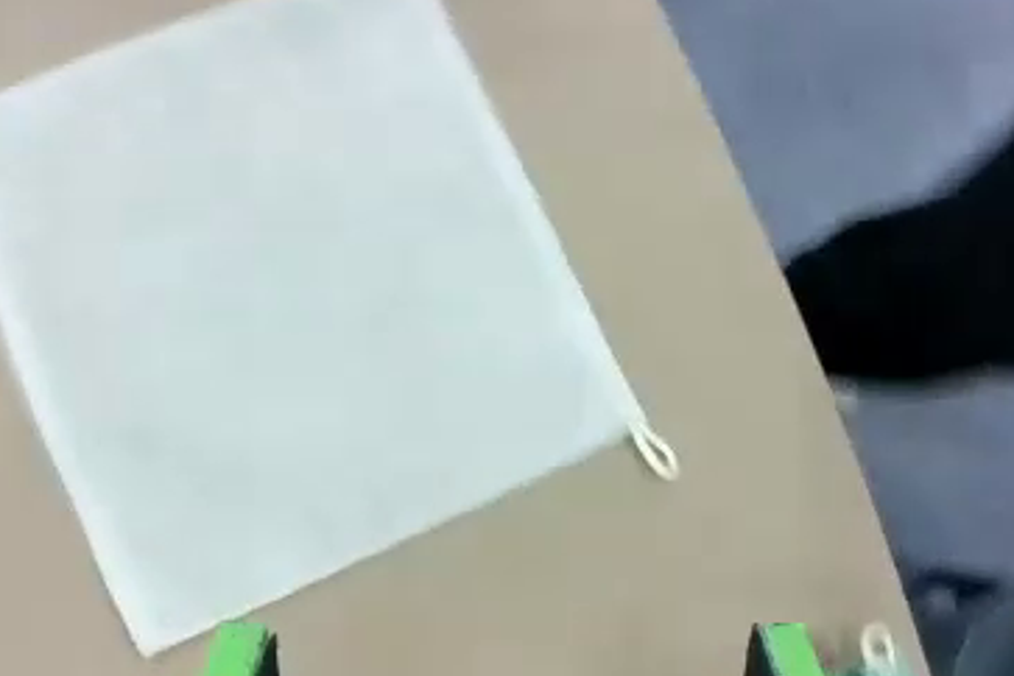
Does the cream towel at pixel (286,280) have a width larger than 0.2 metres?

Yes

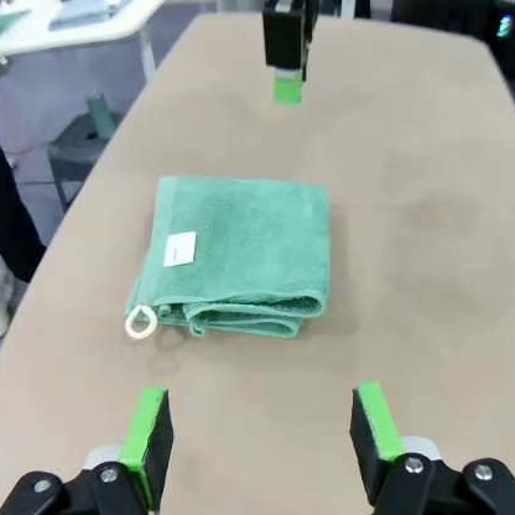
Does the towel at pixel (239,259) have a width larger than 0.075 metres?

Yes

